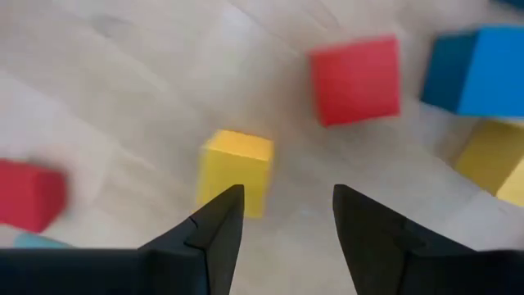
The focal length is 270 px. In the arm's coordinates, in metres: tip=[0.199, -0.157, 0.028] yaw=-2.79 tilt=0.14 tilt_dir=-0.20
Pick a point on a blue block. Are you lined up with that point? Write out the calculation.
Blue block: at (480, 70)
Spot straight below the gripper: (290, 165)
Gap right in the image ≈ 0.067 m
Gap up in the image ≈ 0.049 m
Image right, in the arm's axes = (cos(yaw), sin(yaw)) = (cos(-2.79), sin(-2.79)) = (-0.939, -0.344)
Image up, in the arm's axes = (-sin(yaw), cos(yaw)) = (0.344, -0.939)
Move = gap right · image right + gap up · image up = 0.067 · (-0.939, -0.344) + 0.049 · (0.344, -0.939) = (-0.046, -0.069) m
New position = tip + move = (0.199, -0.157) + (-0.046, -0.069) = (0.153, -0.226) m
Distance to move = √((-0.046)² + (-0.069)²) = 0.083 m
Lined up (within 0.02 m)? 0.083 ≥ 0.02, so no
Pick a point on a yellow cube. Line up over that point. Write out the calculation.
Yellow cube: at (237, 167)
Spot straight below the gripper: (290, 165)
Gap right in the image ≈ -0.023 m
Gap up in the image ≈ 0.008 m
Image right, in the arm's axes = (cos(yaw), sin(yaw)) = (cos(-2.79), sin(-2.79)) = (-0.939, -0.344)
Image up, in the arm's axes = (-sin(yaw), cos(yaw)) = (0.344, -0.939)
Move = gap right · image right + gap up · image up = -0.023 · (-0.939, -0.344) + 0.008 · (0.344, -0.939) = (0.024, 0.000) m
New position = tip + move = (0.199, -0.157) + (0.024, 0.000) = (0.223, -0.157) m
Distance to move = √(0.024² + 0.000²) = 0.024 m
Lined up before the move (within 0.02 m)? 0.024 ≥ 0.02, so no
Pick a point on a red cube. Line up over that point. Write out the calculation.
Red cube: at (356, 78)
Spot straight below the gripper: (290, 165)
Gap right in the image ≈ 0.024 m
Gap up in the image ≈ 0.045 m
Image right, in the arm's axes = (cos(yaw), sin(yaw)) = (cos(-2.79), sin(-2.79)) = (-0.939, -0.344)
Image up, in the arm's axes = (-sin(yaw), cos(yaw)) = (0.344, -0.939)
Move = gap right · image right + gap up · image up = 0.024 · (-0.939, -0.344) + 0.045 · (0.344, -0.939) = (-0.007, -0.051) m
New position = tip + move = (0.199, -0.157) + (-0.007, -0.051) = (0.192, -0.208) m
Distance to move = √((-0.007)² + (-0.051)²) = 0.051 m
Lined up before the move (within 0.02 m)? 0.051 ≥ 0.02, so no
